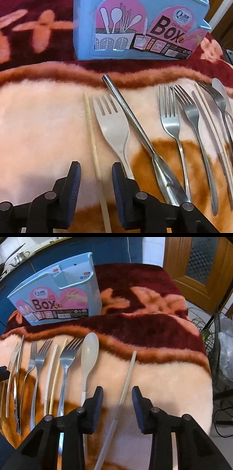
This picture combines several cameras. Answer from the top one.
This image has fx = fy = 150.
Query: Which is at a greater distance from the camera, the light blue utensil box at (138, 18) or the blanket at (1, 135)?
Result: the light blue utensil box
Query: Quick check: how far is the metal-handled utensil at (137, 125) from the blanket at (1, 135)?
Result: 127 mm
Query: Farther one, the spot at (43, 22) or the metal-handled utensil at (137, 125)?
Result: the spot at (43, 22)
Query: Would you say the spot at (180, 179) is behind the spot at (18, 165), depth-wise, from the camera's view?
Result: yes
